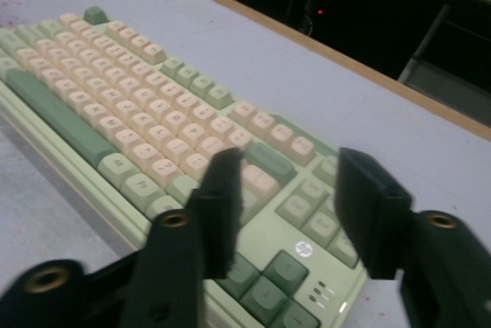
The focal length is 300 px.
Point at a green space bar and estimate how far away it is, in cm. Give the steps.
Pixel: (92, 146)
Edge pixels: (50, 125), (67, 107)
Span in pixels = sqrt((67 - 50)^2 + (125 - 107)^2) = 25 px
Actual span ≈ 1.7 cm
Depth = focal length * actual span / span in pixels = 300 * 1.7 / 25 = 20.4 cm
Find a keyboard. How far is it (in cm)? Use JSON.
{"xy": [128, 119], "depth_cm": 21.5}
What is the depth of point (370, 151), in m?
0.303
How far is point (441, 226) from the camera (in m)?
0.068
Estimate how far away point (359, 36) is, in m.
1.694
